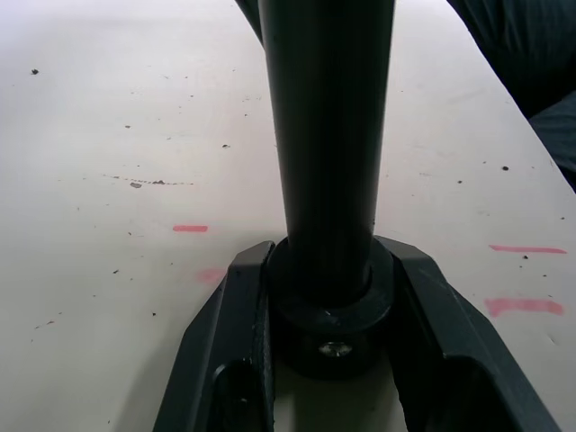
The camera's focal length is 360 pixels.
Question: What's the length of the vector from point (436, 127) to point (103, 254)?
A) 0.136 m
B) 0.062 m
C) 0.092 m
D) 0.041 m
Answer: A

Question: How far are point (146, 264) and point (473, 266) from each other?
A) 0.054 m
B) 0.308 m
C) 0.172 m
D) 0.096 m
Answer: D

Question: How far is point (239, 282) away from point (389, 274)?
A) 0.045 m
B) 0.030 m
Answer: B

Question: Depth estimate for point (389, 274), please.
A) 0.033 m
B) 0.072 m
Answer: B

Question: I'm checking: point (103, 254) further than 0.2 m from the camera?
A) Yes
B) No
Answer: B

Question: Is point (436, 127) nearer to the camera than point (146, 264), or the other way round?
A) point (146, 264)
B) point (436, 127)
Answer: A

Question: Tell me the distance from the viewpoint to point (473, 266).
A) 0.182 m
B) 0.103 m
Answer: B

